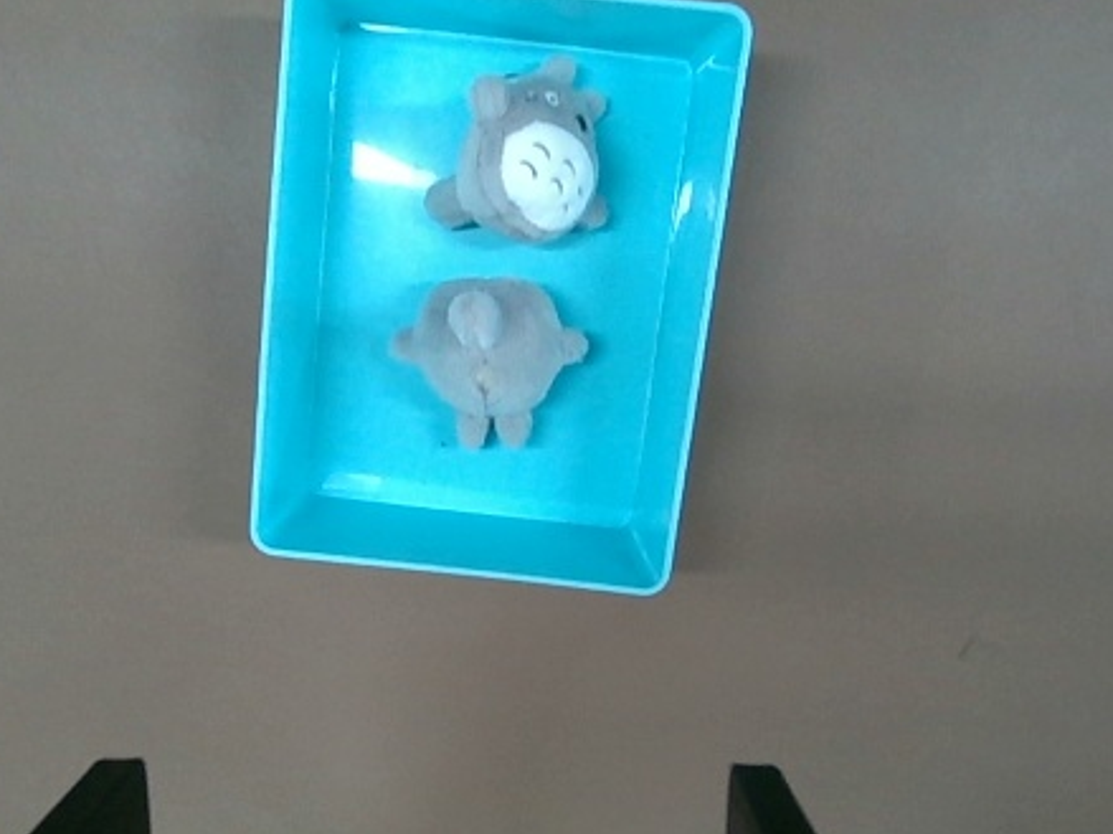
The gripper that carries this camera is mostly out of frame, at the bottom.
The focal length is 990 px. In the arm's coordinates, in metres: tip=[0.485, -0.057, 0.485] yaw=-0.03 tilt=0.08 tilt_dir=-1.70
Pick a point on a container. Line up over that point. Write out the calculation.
Container: pixel (277, 287)
Where the gripper would land: (489, 425)
Offset right in the image ≈ -0.115 m
Offset up in the image ≈ 0.090 m
Image right, in the arm's axes = (cos(yaw), sin(yaw)) = (cos(-0.03), sin(-0.03)) = (1.000, -0.030)
Image up, in the arm's axes = (-sin(yaw), cos(yaw)) = (0.030, 1.000)
Move = offset right × image right + offset up × image up = -0.115 × (1.000, -0.030) + 0.090 × (0.030, 1.000) = (-0.112, 0.093) m
Target = tip + move = (0.485, -0.057) + (-0.112, 0.093) = (0.373, 0.036) m
Length of the move = √((-0.112)² + 0.093²) = 0.146 m
Lined up already (within 0.02 m)? 0.146 ≥ 0.02, so no
